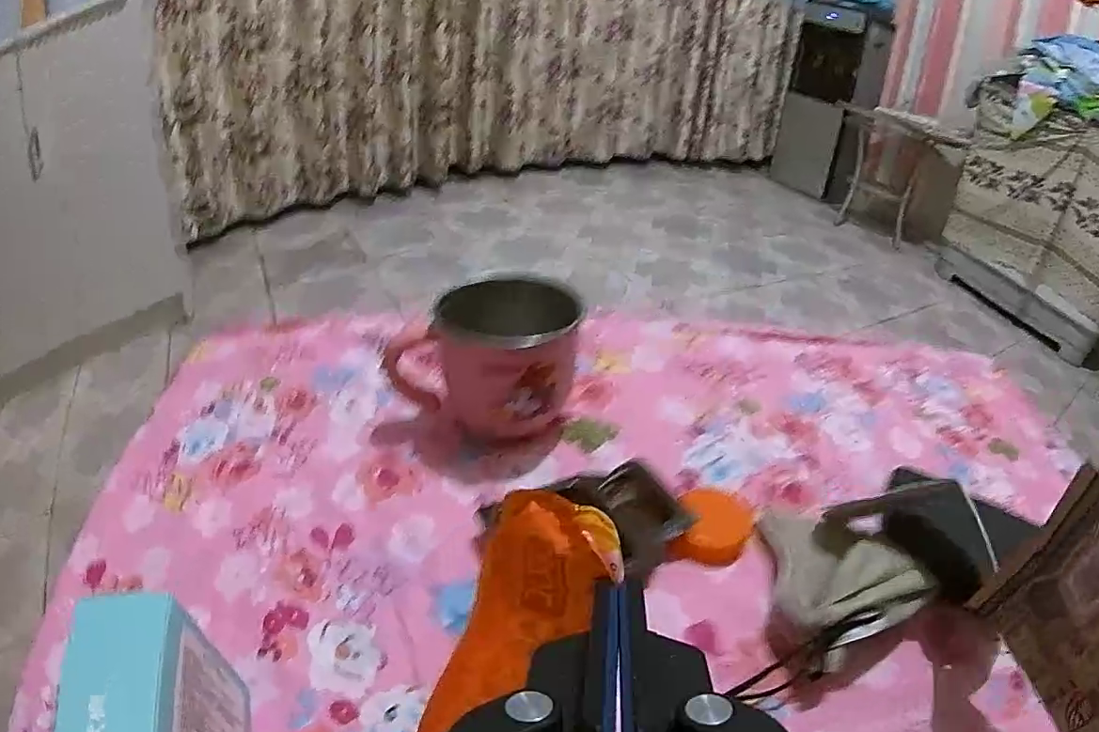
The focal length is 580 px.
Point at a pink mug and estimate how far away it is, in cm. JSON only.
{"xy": [496, 366], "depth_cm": 26.8}
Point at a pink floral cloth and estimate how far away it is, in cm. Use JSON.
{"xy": [270, 531], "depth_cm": 24.7}
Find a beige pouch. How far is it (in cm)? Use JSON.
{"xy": [842, 577], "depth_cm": 22.9}
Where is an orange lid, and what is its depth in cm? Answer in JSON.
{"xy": [715, 531], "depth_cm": 26.8}
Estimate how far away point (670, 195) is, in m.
2.21
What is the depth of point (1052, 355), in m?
1.67
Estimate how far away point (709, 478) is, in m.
0.31
